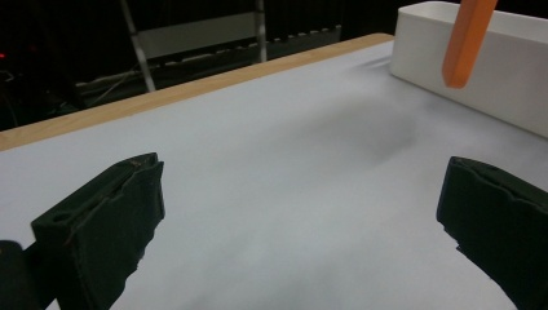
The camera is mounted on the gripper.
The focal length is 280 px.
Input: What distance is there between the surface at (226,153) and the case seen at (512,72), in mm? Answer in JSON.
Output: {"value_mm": 326}
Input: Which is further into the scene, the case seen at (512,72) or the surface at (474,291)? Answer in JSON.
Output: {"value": "case seen at (512,72)"}
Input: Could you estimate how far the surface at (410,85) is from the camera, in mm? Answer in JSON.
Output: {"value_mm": 415}
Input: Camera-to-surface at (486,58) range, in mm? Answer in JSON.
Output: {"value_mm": 321}
